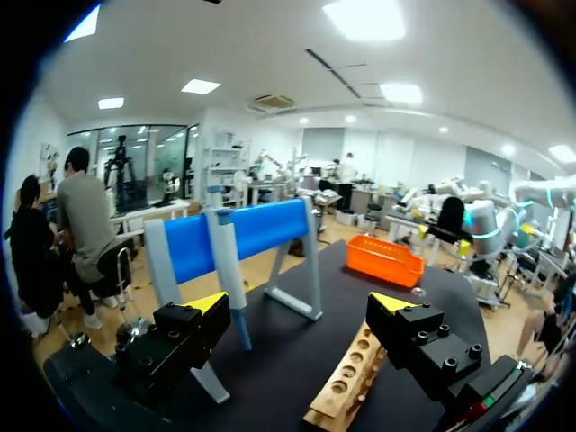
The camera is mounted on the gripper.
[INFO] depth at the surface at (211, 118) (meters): 3.79
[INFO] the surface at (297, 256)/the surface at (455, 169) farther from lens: surface at (455, 169)
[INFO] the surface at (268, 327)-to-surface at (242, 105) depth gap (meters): 3.51
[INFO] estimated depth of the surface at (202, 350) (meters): 0.07
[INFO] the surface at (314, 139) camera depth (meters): 5.81
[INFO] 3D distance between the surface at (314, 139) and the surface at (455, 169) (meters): 4.44
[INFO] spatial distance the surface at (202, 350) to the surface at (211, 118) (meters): 5.01
